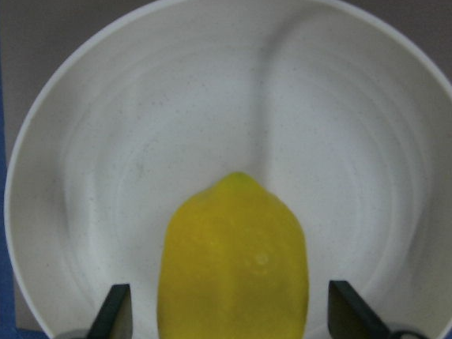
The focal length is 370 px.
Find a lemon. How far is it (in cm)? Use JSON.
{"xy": [232, 265], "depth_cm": 11.9}
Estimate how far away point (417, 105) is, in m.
0.145
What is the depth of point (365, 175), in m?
0.164
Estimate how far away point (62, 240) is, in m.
0.172
